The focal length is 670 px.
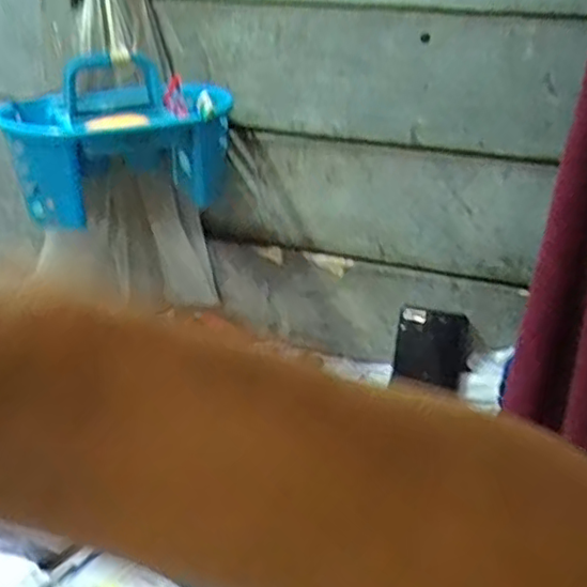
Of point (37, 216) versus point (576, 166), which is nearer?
point (576, 166)

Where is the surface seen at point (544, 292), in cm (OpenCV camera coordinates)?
(19.5, -0.1, 52.1)

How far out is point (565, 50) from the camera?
0.604 m

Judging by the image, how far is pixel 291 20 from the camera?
0.708 metres

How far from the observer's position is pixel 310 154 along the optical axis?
0.757 metres

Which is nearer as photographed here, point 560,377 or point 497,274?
point 560,377

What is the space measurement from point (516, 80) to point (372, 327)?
12.61 inches

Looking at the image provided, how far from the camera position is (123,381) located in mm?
127

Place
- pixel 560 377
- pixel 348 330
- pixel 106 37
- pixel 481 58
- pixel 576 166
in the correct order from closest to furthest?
pixel 576 166 → pixel 560 377 → pixel 481 58 → pixel 106 37 → pixel 348 330

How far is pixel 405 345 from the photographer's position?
2.549 feet

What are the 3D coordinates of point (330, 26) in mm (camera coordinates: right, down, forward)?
(39, -277, 697)

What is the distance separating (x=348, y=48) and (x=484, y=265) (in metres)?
0.278

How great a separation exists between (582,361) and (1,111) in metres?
0.583

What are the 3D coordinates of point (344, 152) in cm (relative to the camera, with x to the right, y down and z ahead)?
(5.7, -15.7, 74.6)

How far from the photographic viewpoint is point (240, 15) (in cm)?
72.6

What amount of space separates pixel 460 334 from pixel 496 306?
5.3 centimetres

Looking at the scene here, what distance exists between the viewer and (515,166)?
0.688m

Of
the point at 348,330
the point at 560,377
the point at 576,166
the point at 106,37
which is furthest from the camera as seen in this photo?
the point at 348,330

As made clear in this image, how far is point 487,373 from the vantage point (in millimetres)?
766

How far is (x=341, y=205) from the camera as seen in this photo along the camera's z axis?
2.535ft

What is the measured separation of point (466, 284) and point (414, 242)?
0.075 meters

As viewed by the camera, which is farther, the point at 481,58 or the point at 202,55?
the point at 202,55

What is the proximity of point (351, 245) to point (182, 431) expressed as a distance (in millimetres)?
675
